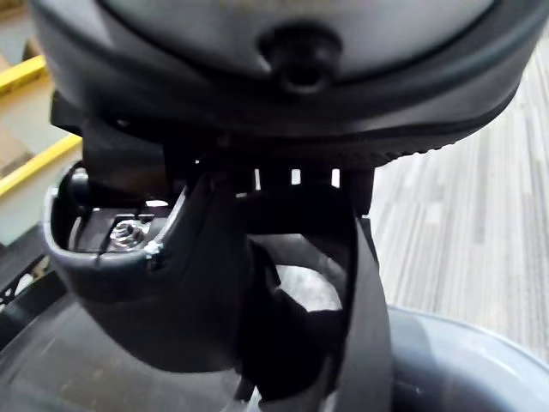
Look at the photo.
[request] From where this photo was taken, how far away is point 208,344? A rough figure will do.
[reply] ~0.07 m
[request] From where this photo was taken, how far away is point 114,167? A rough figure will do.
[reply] ~0.06 m
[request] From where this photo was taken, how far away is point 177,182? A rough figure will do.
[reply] ~0.06 m
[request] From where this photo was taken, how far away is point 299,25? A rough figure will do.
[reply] ~0.04 m
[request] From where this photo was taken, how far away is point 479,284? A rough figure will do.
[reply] ~0.54 m
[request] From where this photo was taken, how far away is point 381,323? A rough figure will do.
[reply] ~0.06 m
